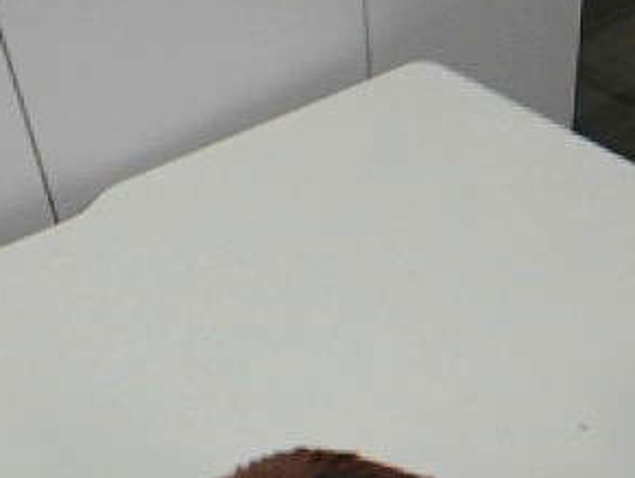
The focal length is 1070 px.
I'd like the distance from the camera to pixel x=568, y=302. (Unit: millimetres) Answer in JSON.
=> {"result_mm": 865}
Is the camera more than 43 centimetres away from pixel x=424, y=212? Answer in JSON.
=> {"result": true}
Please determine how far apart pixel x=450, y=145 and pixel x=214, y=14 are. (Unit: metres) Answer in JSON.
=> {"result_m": 0.266}
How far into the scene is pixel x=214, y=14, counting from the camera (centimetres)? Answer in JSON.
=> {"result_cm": 107.0}
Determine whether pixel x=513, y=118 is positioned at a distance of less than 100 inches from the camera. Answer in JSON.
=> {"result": true}
